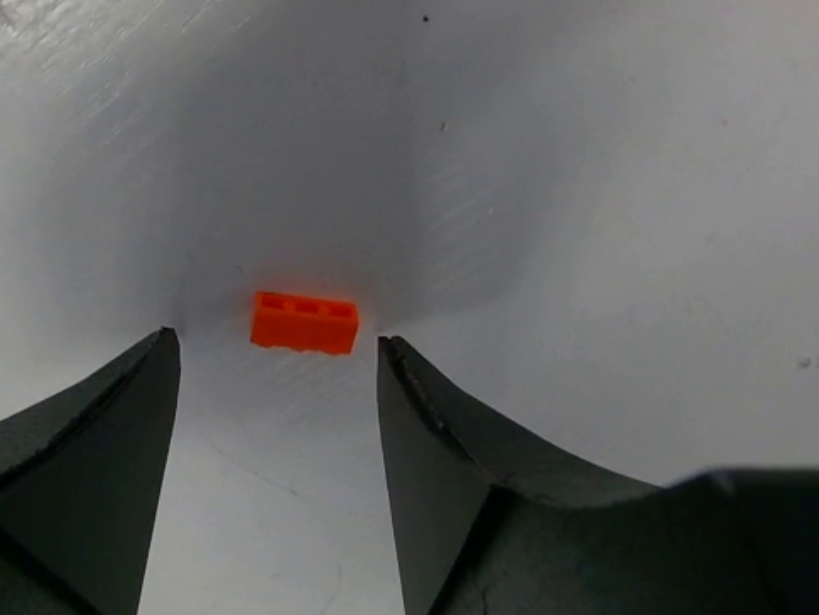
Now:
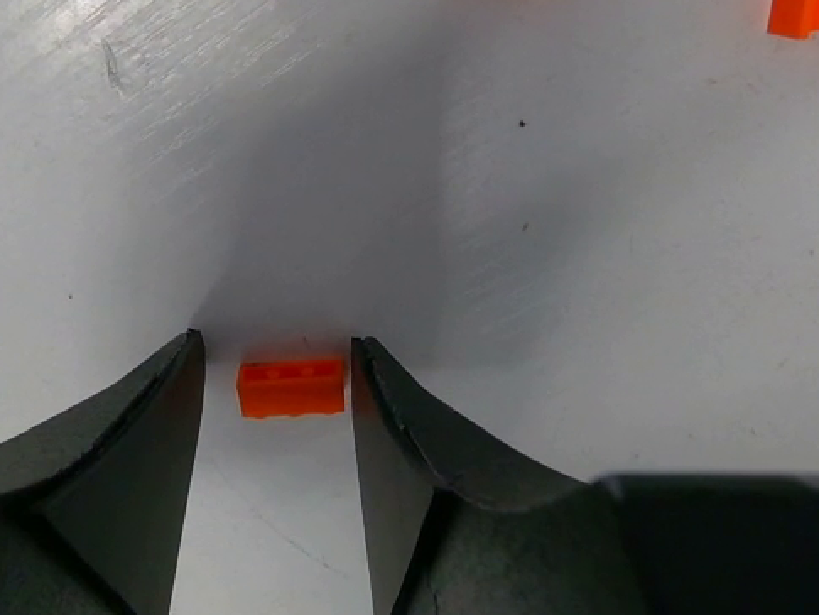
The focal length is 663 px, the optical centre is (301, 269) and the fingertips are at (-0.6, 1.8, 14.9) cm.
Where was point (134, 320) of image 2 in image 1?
[71, 268]
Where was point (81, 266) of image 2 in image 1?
[4, 217]
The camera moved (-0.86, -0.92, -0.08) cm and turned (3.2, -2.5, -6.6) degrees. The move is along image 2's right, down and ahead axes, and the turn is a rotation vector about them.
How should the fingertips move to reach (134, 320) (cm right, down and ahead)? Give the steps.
In image 1: (71, 268)
Lens distortion: small
Corrected for the turn = (71, 268) rotated by (-3.2, 2.5, 6.6) degrees = (102, 280)
Shift in y = 280 − 320 = -40 px
Pixels from centre = 280 − 269 = 11 px
Depth = (focal length × move down − pixels from centre × move ahead) / shift = (663 × (-0.92) − 11 × (-0.08)) / (-40) = (-609.96 − (-0.88)) / (-40) = -609.08 / (-40) = 15.2 cm
Right of the camera = (x − centre x) × depth / focal length = (134 − 301) × 15.2 / 663 = -3.8 cm
Down from the camera = (y − centre y) × depth / focal length = (320 − 269) × 15.2 / 663 = 1.2 cm
Offset = (right, down, depth) − fingertips = (-3.8, 1.2, 15.2) − (-0.6, 1.8, 14.9) = (-3.2, -0.6, 0.3) cm
Would the fingertips close on that exact spot? maybe
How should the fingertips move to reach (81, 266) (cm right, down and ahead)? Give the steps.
In image 1: (4, 217)
Lens distortion: small
Corrected for the turn = (4, 217) rotated by (-3.2, 2.5, 6.6) degrees = (45, 223)
Shift in y = 223 − 266 = -43 px
Pixels from centre = 223 − 269 = -46 px
Depth = (focal length × move down − pixels from centre × move ahead) / shift = (663 × (-0.92) − (-46) × (-0.08)) / (-43) = (-609.96 − 3.68) / (-43) = -613.64 / (-43) = 14.3 cm
Right of the camera = (x − centre x) × depth / focal length = (81 − 301) × 14.3 / 663 = -4.7 cm
Down from the camera = (y − centre y) × depth / focal length = (266 − 269) × 14.3 / 663 = -0.1 cm
Offset = (right, down, depth) − fingertips = (-4.7, -0.1, 14.3) − (-0.6, 1.8, 14.9) = (-4.1, -1.9, -0.6) cm
Would the fingertips close on that exact spot? maybe
